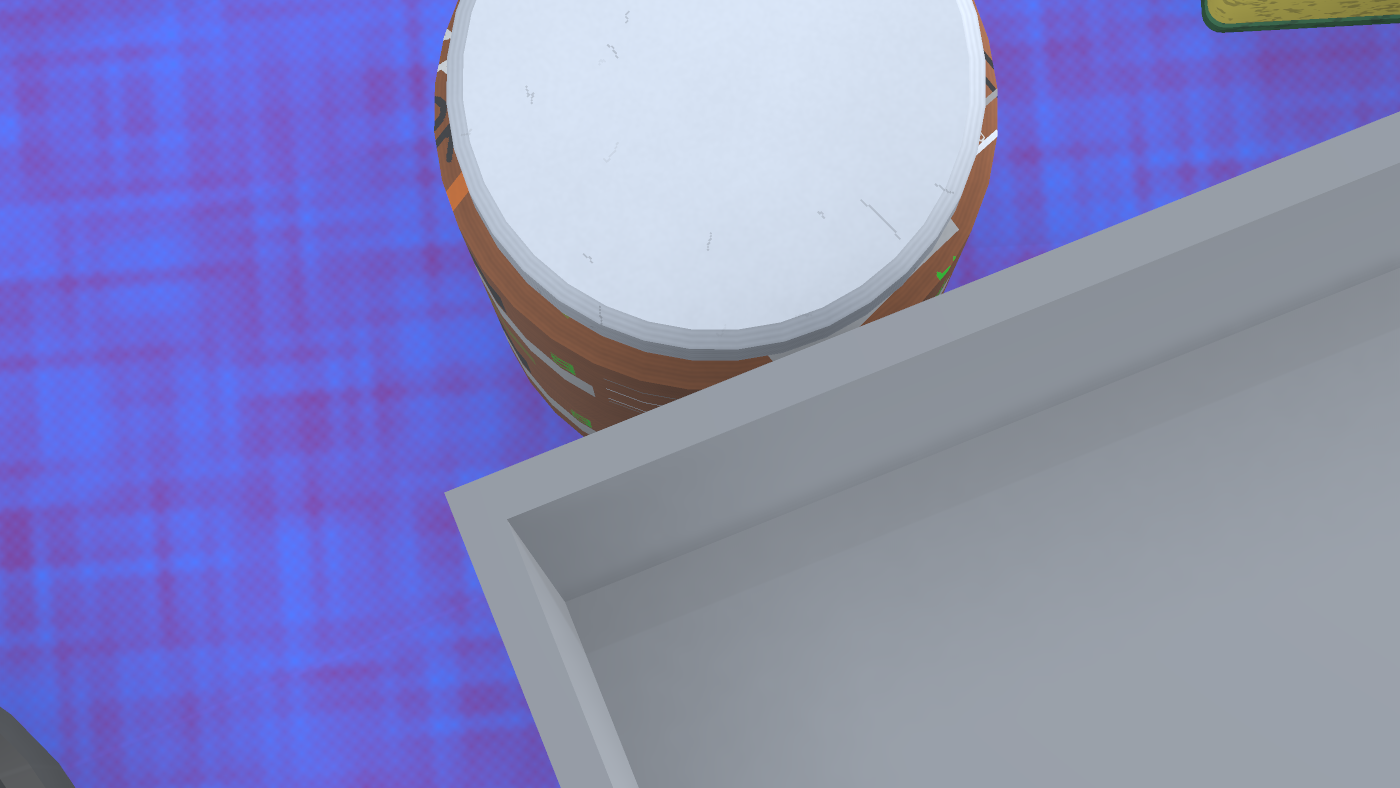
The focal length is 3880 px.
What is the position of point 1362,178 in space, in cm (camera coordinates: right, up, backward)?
(7.2, 2.3, -42.1)

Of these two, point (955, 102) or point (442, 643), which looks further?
point (442, 643)

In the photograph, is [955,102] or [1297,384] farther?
[1297,384]

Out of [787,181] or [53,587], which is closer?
[787,181]

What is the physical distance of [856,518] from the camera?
0.583 metres

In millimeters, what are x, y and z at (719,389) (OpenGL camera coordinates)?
(2, 0, -417)

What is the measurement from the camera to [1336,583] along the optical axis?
0.582m

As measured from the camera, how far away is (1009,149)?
1.943ft

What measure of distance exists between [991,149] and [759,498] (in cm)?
8.7

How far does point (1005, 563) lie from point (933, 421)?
0.224ft

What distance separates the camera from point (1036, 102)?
593mm

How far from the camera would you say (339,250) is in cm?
59.1

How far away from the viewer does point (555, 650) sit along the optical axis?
41.4cm

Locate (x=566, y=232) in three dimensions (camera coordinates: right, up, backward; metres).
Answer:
(-0.015, 0.018, -0.440)

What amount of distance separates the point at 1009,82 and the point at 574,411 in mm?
95

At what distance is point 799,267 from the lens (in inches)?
17.30

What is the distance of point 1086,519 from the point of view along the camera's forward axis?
0.583 meters

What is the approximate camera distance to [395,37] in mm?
594

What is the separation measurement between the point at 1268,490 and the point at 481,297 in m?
0.122

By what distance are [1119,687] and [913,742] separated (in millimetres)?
32

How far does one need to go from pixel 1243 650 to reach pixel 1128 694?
1.9cm
